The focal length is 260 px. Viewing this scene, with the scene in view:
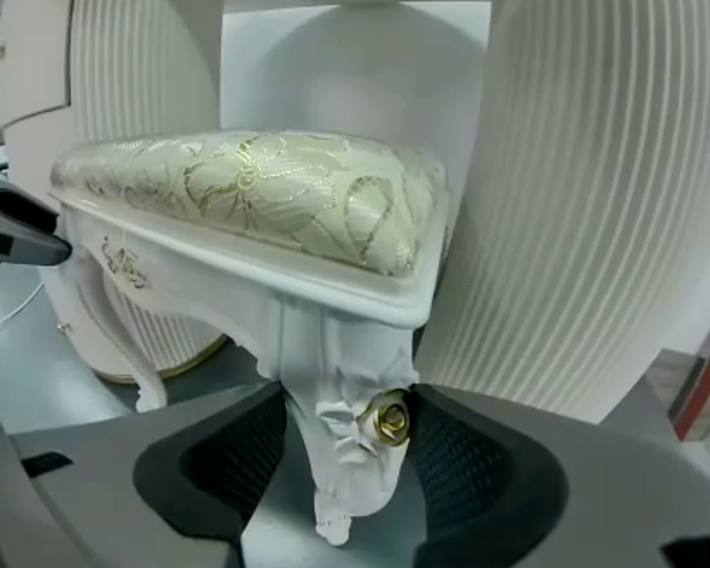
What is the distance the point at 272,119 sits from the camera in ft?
1.933

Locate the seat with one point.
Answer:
(261, 197)

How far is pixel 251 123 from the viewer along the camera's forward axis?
601 millimetres

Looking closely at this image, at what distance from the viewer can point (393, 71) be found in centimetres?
46.3

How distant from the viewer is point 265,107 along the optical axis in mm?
572

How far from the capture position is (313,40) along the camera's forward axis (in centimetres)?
46.5

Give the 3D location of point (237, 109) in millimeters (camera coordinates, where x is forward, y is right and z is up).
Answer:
(586, -324, 471)

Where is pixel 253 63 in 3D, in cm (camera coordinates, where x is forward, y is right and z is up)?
(50.9, -26.5, 56.3)

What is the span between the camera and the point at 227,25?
1.513 ft

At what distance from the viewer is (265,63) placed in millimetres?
508

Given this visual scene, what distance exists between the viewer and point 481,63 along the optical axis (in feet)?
1.313
